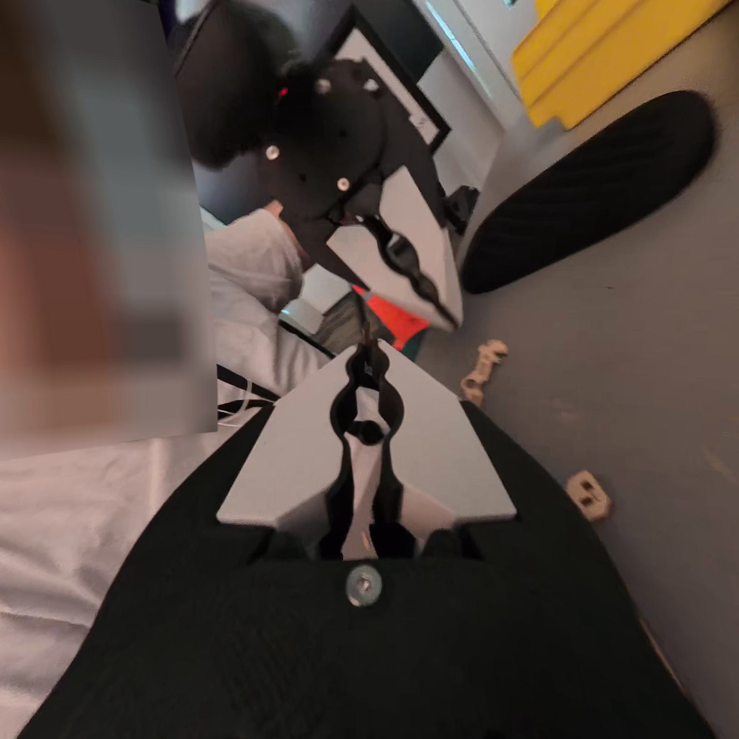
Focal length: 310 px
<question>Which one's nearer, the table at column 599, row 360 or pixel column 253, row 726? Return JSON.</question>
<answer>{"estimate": "pixel column 253, row 726"}</answer>
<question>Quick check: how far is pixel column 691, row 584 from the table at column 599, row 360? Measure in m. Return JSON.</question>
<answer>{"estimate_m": 0.101}</answer>
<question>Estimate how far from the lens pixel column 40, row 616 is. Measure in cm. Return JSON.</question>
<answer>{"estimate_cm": 21.9}</answer>
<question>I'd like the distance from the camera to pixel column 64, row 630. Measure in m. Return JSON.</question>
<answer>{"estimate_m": 0.226}</answer>
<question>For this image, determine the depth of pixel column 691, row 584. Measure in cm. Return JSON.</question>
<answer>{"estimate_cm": 9.8}</answer>
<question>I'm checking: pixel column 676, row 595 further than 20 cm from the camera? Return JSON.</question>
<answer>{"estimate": false}</answer>
